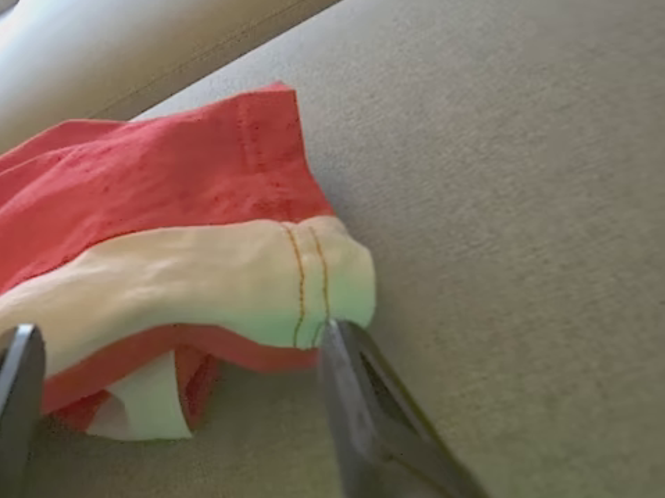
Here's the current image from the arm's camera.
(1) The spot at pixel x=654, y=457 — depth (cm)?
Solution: 14.6 centimetres
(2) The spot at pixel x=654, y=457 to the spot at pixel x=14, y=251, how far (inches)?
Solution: 6.2 inches
